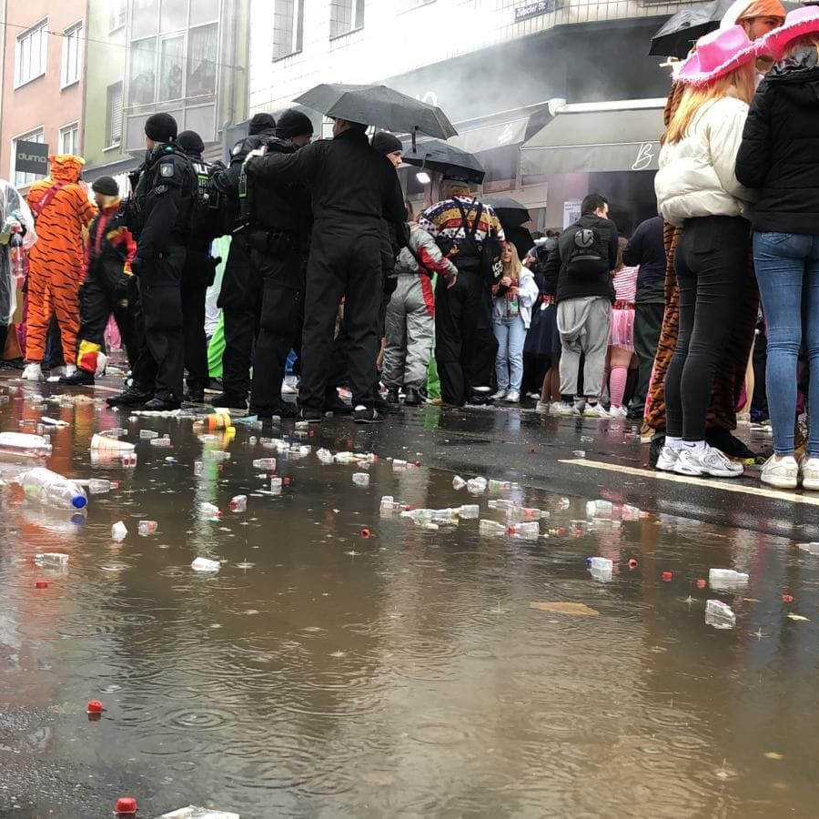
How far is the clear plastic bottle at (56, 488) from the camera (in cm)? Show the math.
Opposite edges: (19, 474), (87, 504)
Physical size ≈ 25.0 cm
Size in the image = sqrt((87 - 19)^2 + (504 - 474)^2) = 74 px
Focal length ≈ 1310 px
Distance = focal length * physical size / size in the image = 1310 * 25.0 / 74 = 442.6 cm
